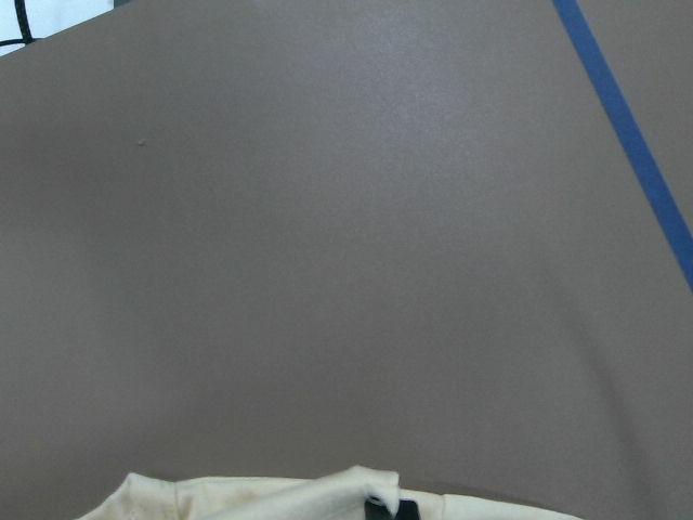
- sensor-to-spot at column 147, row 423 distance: 229 mm
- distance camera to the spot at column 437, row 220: 229 mm
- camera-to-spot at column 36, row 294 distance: 246 mm
